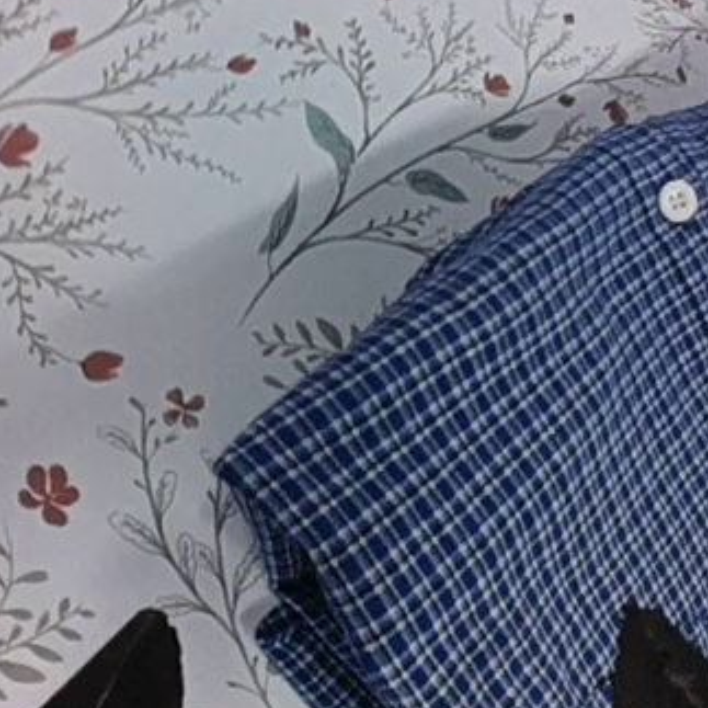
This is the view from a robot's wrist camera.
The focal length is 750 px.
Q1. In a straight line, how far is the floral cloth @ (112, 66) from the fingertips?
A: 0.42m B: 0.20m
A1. B: 0.20m

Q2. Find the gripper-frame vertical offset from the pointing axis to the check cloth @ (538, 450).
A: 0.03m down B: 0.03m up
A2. A: 0.03m down

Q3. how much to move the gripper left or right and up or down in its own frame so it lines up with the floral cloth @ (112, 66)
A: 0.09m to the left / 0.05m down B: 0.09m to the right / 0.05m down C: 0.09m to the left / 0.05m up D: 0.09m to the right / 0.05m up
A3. C: 0.09m to the left / 0.05m up

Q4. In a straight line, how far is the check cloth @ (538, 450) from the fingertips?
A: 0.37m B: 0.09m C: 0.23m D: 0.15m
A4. B: 0.09m

